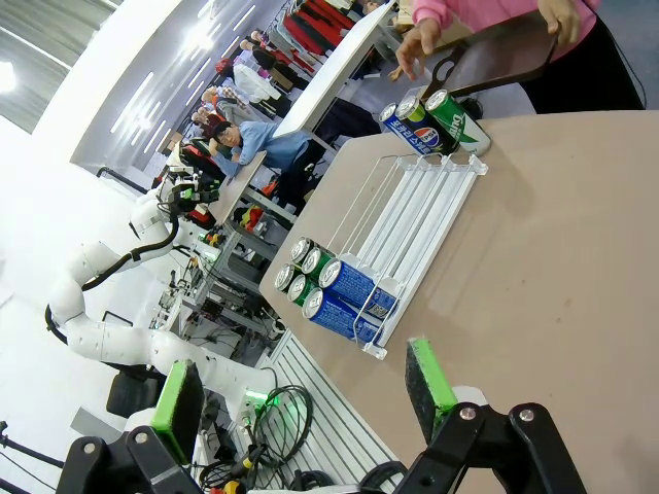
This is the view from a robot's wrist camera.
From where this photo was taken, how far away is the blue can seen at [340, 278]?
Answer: about 56.0 cm
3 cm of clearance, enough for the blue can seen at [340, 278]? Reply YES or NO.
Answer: NO
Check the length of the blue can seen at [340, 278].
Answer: about 13.3 cm
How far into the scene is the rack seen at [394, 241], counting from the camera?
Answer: about 71.8 cm
